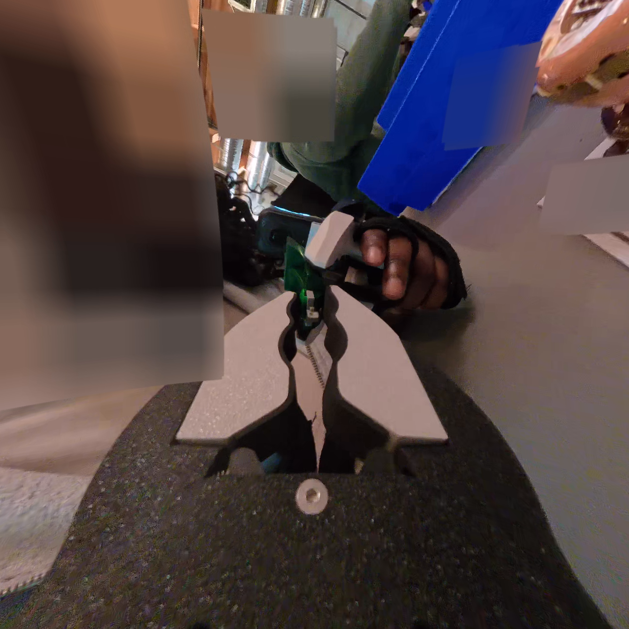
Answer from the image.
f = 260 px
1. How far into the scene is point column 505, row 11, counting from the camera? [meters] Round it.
Roughly 0.21 meters.
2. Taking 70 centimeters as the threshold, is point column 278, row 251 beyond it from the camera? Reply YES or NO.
NO
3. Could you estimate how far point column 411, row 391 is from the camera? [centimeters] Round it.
Depth: 7 centimeters.
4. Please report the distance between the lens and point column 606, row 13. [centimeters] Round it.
I'd estimate 9 centimeters.
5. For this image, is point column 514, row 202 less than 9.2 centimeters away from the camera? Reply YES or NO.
NO
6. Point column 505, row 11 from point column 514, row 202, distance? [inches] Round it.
The distance is about 6 inches.
